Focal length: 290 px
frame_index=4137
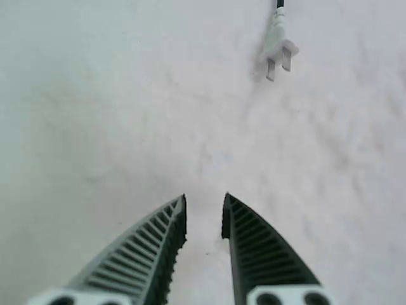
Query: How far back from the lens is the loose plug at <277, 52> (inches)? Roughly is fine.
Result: 7
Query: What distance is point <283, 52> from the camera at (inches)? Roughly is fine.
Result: 7
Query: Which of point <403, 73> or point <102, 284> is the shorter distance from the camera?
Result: point <102, 284>
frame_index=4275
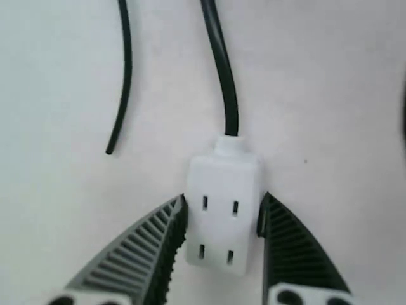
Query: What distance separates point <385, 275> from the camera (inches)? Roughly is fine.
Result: 5
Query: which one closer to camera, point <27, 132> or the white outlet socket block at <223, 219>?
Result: white outlet socket block at <223, 219>
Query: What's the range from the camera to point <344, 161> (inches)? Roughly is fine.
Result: 4
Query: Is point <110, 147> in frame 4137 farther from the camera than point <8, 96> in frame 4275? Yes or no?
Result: Yes.
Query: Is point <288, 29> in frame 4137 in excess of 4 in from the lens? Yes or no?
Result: Yes.
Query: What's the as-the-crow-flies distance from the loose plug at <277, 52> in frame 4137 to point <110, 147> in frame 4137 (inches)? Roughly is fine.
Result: 5
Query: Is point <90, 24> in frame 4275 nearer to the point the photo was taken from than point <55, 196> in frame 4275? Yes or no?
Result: Yes.
